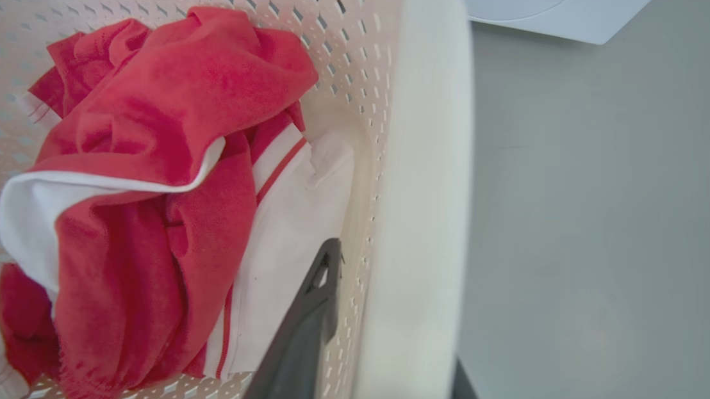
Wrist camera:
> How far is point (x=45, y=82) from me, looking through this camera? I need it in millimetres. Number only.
195
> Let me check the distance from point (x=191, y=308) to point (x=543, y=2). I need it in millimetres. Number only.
288
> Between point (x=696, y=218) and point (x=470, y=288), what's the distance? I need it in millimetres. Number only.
149
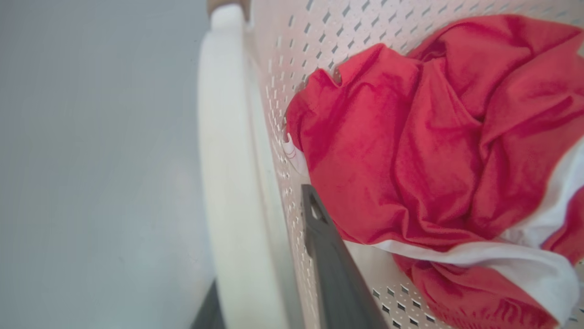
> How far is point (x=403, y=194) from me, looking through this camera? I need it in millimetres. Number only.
170
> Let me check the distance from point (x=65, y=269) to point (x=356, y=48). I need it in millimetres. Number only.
316
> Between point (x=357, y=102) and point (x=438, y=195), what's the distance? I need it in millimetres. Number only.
92
